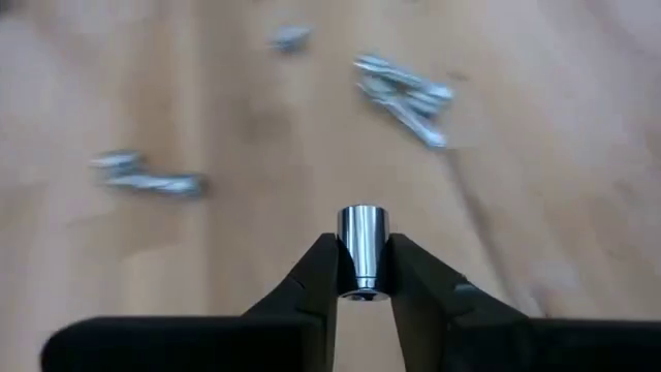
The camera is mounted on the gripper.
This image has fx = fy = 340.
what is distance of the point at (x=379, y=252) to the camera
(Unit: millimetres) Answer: 95 mm
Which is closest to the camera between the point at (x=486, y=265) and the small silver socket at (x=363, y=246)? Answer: the small silver socket at (x=363, y=246)
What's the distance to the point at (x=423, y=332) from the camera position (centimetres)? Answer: 7.0 cm
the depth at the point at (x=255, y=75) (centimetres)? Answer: 25.8 cm
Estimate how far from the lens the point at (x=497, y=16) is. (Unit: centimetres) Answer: 26.9 cm
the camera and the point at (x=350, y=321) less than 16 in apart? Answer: yes
